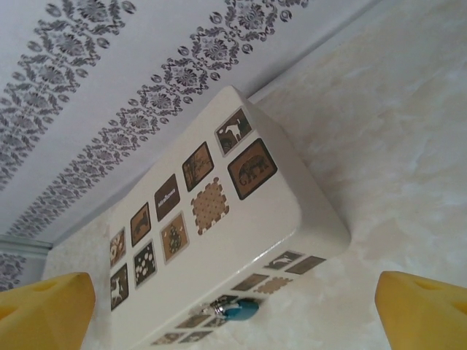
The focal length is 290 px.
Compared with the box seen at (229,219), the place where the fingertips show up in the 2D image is lower.
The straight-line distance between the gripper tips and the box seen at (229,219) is 132 mm.
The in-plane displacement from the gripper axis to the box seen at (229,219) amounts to 3 mm to the left and 55 mm down.
